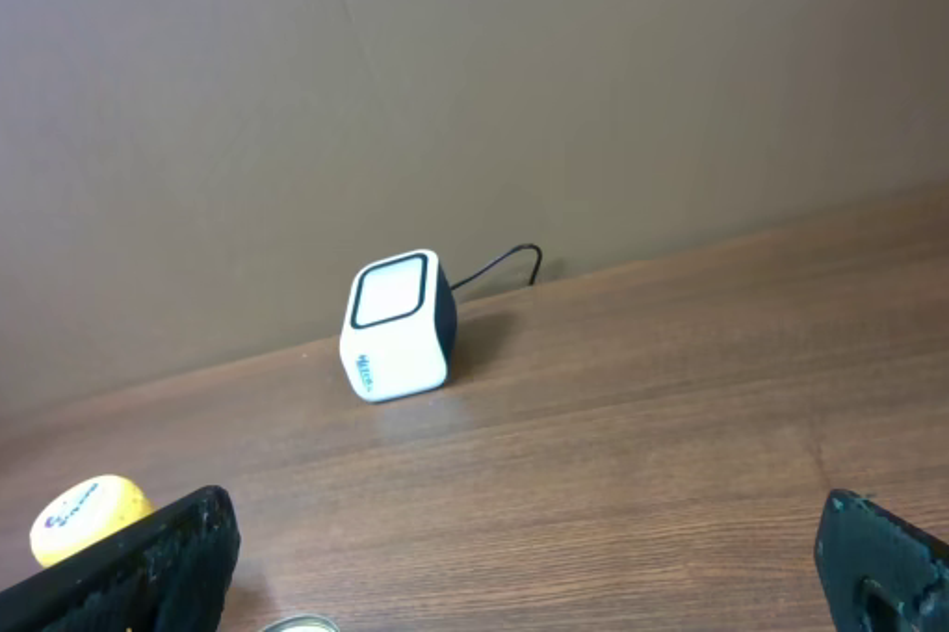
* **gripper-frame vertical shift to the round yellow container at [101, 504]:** 17.7cm down
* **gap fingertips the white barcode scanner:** 42.9cm
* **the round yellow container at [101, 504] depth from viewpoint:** 33.8cm
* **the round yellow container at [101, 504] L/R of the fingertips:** Left
